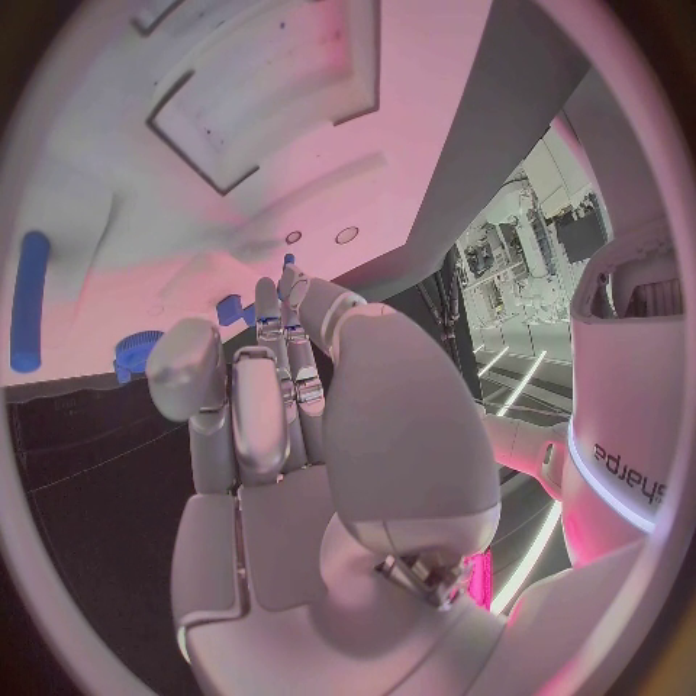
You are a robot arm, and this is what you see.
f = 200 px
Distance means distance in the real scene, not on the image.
distance from the spot at pixel 403,180 to the spot at pixel 209,231 is roughly 13.5 centimeters
distance from the spot at pixel 302,142 to the spot at pixel 412,181 is roughly 9.8 centimeters
distance from the spot at pixel 505,290 to the spot at pixel 490,295 is roughly 31.8 centimeters
Comparing the spot at pixel 302,142 and the spot at pixel 412,181, the more distant object is the spot at pixel 412,181.
The depth of the spot at pixel 277,200 is 9.4 centimeters.
For the spot at pixel 403,180 versus the spot at pixel 209,231, closer to the camera is the spot at pixel 209,231.
From the viewpoint of this photo, the spot at pixel 505,290 is 257.5 centimeters away.
The spot at pixel 490,295 has a depth from the camera of 264.8 centimeters.
